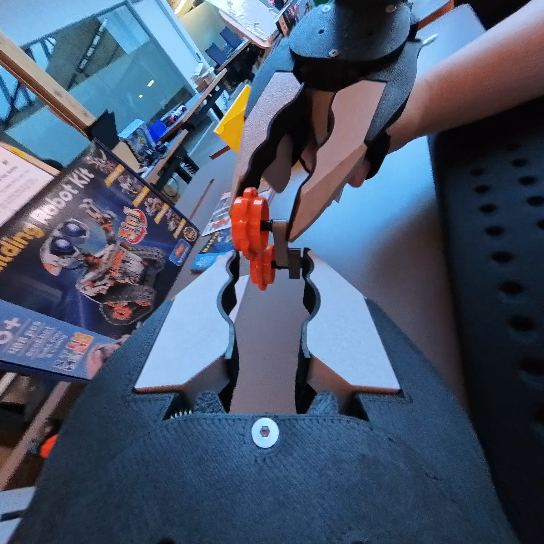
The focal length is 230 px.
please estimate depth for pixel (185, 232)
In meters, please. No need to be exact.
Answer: 0.47 m
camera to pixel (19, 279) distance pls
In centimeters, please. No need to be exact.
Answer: 28 cm
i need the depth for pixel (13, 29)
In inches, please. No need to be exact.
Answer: 119 in
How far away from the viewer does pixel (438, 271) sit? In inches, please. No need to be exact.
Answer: 7 in
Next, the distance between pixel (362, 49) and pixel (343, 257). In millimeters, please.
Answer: 161 mm
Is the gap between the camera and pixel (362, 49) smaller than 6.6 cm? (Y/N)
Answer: N
